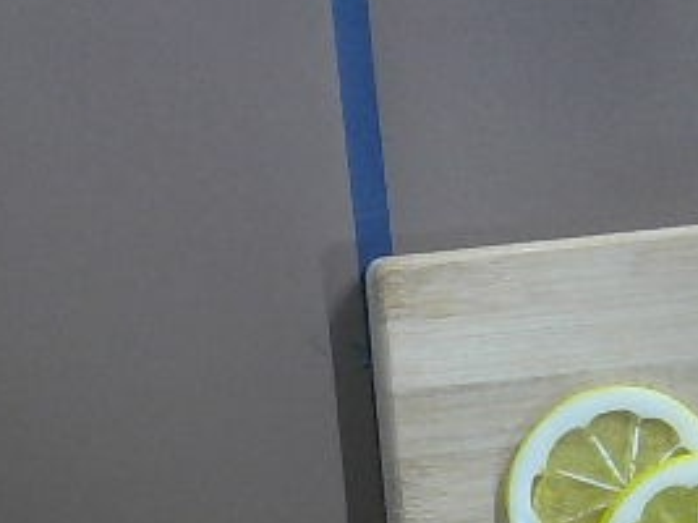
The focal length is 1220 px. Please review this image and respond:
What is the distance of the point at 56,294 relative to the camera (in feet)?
1.092

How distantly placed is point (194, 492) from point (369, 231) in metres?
0.088

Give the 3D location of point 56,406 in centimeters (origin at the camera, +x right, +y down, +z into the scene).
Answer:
(-8.1, 4.0, 33.1)

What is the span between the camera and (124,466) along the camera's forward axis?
333 millimetres

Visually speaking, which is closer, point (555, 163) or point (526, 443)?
point (526, 443)

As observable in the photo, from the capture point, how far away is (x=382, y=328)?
33.0cm

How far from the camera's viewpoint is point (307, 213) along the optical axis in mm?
343

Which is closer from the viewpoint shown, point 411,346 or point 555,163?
point 411,346

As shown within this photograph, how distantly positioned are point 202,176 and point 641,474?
14.3 cm

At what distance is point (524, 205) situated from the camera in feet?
1.148

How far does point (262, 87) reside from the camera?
0.342 meters

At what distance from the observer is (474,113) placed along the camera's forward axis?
0.349m

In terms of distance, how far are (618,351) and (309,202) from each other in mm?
93

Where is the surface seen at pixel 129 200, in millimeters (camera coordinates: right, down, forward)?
(-61, -17, 336)

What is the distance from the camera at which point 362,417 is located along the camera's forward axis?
342mm

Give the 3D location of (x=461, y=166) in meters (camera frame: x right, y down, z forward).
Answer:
(0.031, -0.026, 0.348)

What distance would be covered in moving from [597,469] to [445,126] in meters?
0.103

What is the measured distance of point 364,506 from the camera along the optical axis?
34.1cm

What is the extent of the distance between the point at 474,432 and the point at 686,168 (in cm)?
9.6
